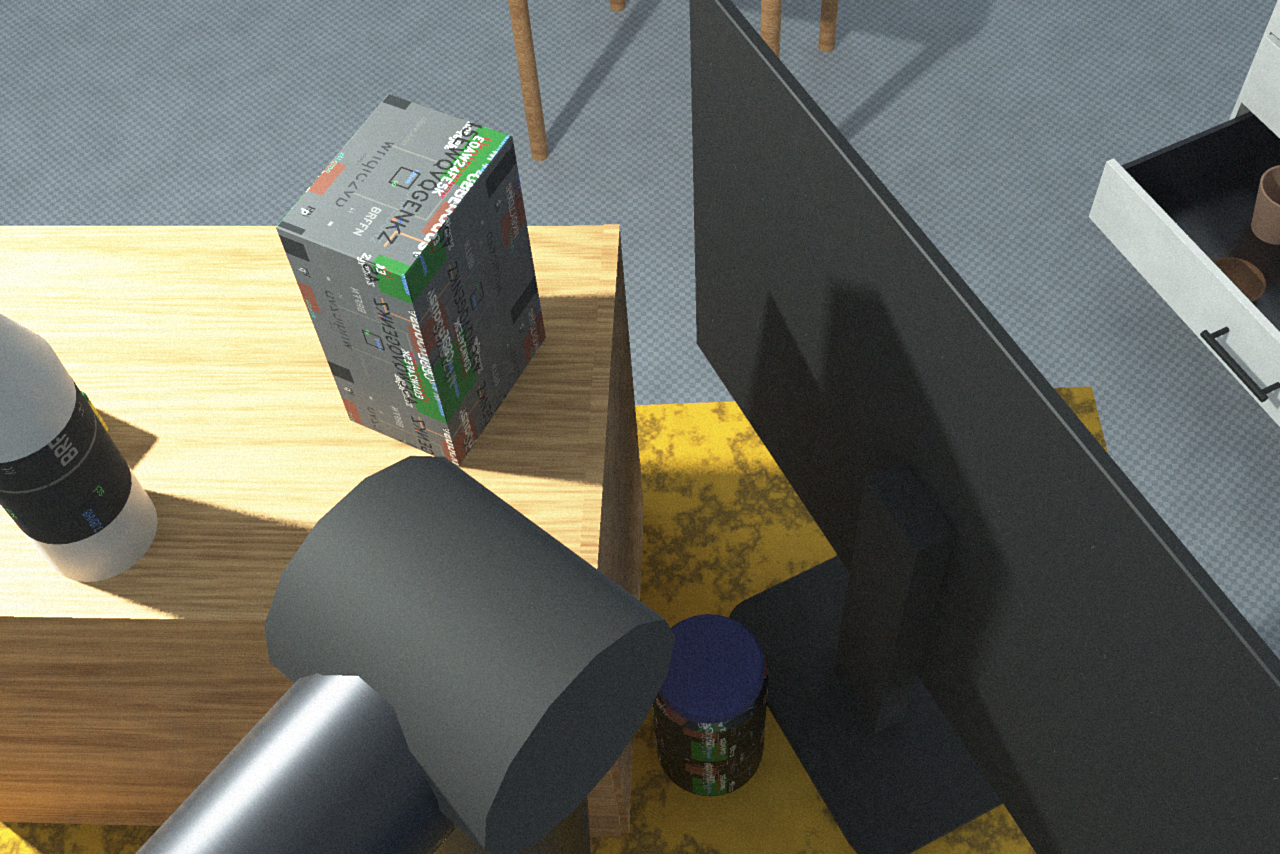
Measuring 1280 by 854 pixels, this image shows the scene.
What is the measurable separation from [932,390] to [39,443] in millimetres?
440

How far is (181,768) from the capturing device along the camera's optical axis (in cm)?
90.5

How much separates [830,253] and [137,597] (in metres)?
0.416

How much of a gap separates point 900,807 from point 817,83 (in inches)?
64.39

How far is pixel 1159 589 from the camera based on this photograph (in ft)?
2.015

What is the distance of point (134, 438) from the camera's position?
783 millimetres

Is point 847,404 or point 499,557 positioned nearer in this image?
point 499,557

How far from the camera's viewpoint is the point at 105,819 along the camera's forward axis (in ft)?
3.277

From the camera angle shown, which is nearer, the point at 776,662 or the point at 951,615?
the point at 951,615

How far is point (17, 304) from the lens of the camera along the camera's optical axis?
0.841m

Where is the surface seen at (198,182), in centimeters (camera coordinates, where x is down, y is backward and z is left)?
(-40.0, -231.5, 72.3)

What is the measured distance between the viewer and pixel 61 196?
7.584 feet

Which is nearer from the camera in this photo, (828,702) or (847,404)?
(847,404)

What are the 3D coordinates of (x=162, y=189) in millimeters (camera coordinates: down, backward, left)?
(-388, -2310, 780)

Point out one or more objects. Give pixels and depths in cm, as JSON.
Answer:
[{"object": "monitor", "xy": [952, 525], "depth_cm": 79.5}]

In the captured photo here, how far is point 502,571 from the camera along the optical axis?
464mm

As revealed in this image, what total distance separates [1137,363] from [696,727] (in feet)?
4.426

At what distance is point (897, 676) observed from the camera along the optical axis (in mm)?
936
